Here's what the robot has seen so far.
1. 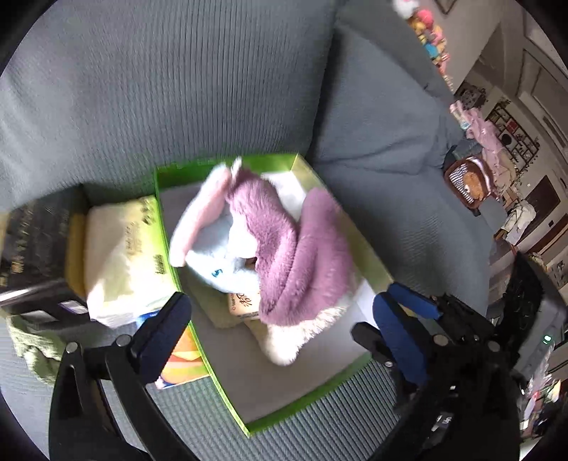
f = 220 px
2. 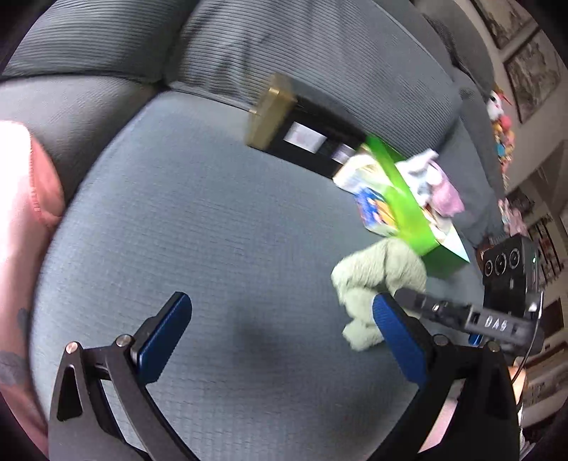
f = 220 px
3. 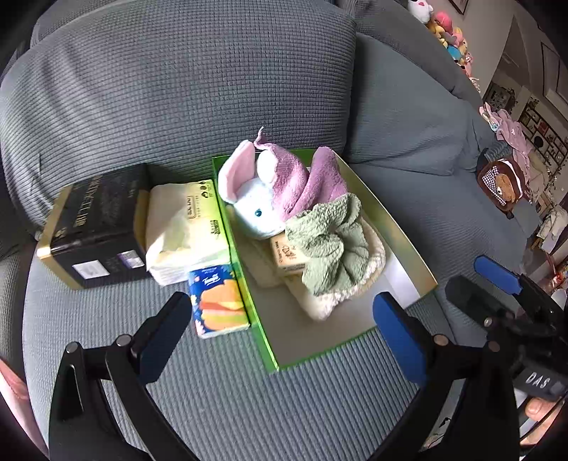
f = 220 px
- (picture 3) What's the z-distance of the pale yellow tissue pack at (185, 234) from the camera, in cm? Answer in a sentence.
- I'd say 21.0 cm.
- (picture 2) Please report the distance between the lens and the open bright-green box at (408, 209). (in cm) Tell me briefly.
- Maybe 30.3 cm.
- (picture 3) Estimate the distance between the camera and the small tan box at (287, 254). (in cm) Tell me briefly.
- Somewhere near 22.1 cm.
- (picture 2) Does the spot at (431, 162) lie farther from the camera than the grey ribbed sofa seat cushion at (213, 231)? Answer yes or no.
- Yes
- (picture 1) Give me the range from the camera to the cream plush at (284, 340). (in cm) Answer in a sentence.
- That's 17.4 cm.
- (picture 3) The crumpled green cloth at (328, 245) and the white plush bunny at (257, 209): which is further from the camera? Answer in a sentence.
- The farther one is the white plush bunny.
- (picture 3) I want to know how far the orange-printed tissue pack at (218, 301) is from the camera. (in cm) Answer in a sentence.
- It's about 20.0 cm away.
